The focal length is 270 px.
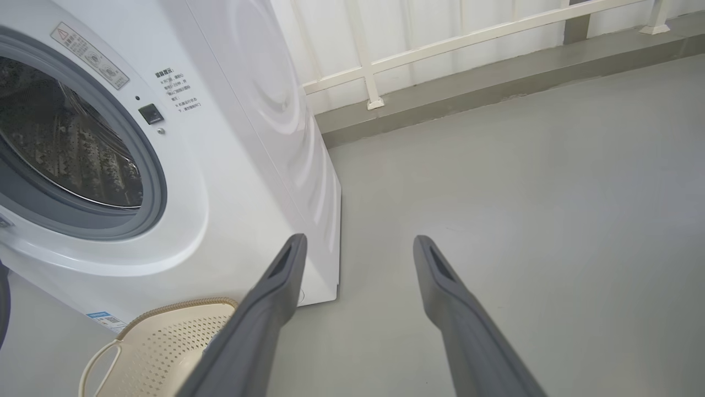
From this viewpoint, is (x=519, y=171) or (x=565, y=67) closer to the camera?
(x=519, y=171)

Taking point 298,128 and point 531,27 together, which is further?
point 531,27

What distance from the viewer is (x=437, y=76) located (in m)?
1.078

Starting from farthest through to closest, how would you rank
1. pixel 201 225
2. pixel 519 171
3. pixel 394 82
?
pixel 394 82 → pixel 519 171 → pixel 201 225

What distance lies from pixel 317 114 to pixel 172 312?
2.767ft

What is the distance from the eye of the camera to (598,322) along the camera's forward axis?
0.378m

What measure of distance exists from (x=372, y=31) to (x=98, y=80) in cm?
86.5

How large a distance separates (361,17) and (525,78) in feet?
1.941

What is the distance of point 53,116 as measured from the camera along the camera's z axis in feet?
1.602

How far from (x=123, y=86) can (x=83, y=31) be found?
59 mm

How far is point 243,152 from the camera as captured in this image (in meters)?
0.328

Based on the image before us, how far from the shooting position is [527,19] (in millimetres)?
891

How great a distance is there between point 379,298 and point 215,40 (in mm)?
483

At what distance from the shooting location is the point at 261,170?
1.163ft

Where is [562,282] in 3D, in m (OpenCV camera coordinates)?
(0.344, 0.142, 0.438)

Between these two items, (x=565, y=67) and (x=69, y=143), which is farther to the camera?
(x=565, y=67)

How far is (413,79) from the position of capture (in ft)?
3.547

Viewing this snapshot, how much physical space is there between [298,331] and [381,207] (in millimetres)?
360

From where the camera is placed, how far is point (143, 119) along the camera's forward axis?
0.319 meters

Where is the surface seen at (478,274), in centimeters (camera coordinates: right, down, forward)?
(23.1, 14.4, 49.6)

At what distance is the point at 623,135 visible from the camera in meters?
0.647

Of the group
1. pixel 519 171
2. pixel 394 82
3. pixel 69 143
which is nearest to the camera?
pixel 69 143

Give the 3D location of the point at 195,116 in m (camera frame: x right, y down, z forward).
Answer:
(-0.176, -0.090, 0.298)
